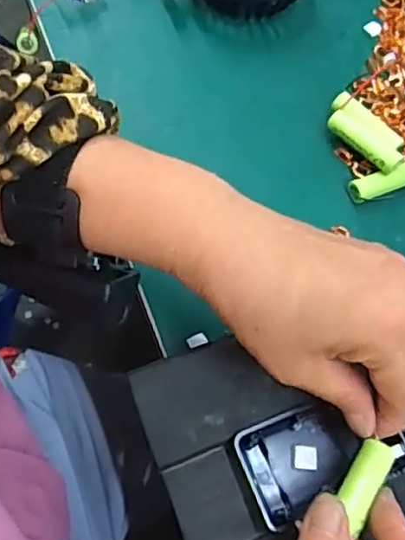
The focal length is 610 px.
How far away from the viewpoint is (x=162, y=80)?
395 mm

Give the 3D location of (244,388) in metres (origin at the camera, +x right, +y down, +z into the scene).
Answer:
(0.020, 0.057, 0.310)

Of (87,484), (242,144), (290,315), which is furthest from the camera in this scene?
(87,484)

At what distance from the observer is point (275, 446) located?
0.307 metres

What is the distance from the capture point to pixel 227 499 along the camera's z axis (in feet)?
0.999

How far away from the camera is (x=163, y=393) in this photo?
0.305 meters

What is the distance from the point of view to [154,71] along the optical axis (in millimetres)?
397

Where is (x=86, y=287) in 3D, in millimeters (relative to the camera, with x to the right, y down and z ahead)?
(-56, 8, 291)

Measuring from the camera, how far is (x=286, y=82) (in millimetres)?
404

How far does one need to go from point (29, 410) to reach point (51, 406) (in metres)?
0.028

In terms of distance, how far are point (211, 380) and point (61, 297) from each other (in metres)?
0.085

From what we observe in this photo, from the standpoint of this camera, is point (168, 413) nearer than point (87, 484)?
Yes

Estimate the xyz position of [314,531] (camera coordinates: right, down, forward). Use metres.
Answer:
(0.044, 0.102, 0.255)

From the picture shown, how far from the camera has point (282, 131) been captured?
0.389 m

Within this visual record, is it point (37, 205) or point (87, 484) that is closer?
point (37, 205)

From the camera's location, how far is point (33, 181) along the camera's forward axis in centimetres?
25.0

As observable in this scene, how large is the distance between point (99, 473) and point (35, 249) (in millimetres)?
297

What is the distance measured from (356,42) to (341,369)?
25.3 centimetres

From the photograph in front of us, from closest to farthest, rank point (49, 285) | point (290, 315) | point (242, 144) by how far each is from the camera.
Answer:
point (290, 315)
point (49, 285)
point (242, 144)

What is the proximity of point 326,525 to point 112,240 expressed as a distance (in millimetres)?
143

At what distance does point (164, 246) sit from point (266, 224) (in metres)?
0.044

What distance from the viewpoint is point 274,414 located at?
12.07 inches

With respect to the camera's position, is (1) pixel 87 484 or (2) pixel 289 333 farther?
(1) pixel 87 484
